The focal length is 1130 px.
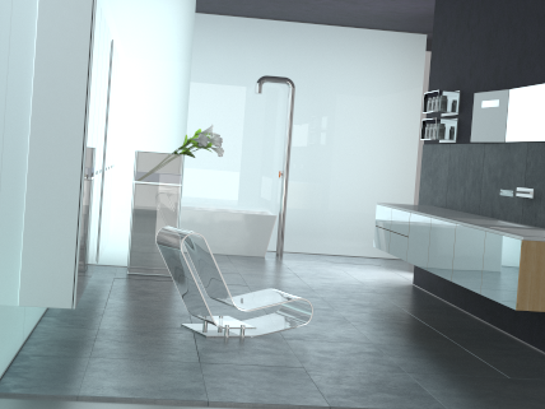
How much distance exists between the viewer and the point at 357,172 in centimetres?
1866

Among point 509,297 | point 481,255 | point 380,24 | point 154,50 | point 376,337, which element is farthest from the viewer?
point 380,24

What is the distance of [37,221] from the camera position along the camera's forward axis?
26.2 feet

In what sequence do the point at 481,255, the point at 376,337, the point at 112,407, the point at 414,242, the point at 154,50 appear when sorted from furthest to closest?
the point at 154,50
the point at 414,242
the point at 376,337
the point at 481,255
the point at 112,407

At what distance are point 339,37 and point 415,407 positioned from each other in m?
12.0

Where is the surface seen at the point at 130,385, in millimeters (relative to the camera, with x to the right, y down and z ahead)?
(-913, 1165, 7317)

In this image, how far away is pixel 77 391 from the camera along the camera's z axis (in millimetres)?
7023

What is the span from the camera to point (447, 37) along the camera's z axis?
13991 mm

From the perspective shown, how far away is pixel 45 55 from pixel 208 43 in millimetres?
10493

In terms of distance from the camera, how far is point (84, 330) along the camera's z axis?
9341 mm

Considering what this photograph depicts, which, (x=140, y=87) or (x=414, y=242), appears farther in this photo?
(x=140, y=87)

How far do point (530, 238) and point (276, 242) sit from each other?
31.6ft

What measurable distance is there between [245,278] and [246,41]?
216 inches

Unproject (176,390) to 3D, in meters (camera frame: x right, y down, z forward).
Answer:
(-0.61, 1.19, 7.26)

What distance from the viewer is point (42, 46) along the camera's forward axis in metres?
7.94

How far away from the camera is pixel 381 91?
18.6 meters

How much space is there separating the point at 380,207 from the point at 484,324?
2682 mm

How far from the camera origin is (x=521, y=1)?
11168mm

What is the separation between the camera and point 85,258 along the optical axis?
29.3 feet

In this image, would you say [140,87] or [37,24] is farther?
[140,87]

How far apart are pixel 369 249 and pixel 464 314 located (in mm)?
6586

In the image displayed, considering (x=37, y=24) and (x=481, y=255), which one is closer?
(x=37, y=24)

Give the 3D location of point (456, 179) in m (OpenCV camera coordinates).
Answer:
(2.14, -0.30, 13.05)
